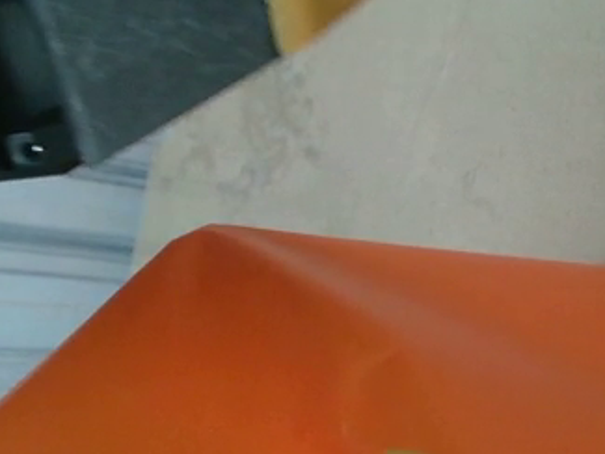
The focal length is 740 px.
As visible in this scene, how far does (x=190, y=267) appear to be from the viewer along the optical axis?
0.151 m

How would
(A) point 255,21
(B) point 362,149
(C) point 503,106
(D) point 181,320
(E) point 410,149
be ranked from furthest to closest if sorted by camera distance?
(B) point 362,149 → (E) point 410,149 → (C) point 503,106 → (D) point 181,320 → (A) point 255,21

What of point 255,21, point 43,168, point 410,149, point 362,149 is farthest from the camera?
point 362,149

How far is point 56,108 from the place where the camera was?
0.389ft

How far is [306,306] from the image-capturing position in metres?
0.136

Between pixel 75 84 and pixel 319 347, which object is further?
pixel 319 347

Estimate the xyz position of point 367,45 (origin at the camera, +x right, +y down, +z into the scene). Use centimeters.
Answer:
(3.6, -9.9, 39.9)

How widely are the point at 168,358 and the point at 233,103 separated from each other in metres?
0.417

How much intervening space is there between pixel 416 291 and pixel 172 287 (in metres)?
0.049

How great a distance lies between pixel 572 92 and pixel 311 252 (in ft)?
0.554

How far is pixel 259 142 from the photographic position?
1.619ft

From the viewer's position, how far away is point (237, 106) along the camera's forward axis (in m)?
0.533

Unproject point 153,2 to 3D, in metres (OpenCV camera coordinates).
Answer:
(-0.019, -0.029, 0.097)

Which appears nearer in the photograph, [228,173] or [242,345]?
[242,345]

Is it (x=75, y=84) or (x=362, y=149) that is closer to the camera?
(x=75, y=84)

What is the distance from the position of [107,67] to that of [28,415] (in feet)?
0.244

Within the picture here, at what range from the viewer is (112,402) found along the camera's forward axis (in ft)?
0.454

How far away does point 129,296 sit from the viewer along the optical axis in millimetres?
151

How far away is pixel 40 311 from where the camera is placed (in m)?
0.708

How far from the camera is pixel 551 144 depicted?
278 mm

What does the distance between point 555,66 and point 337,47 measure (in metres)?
0.168

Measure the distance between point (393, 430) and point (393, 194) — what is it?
251 millimetres

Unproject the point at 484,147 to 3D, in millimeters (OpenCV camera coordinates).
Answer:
(79, -34, 310)
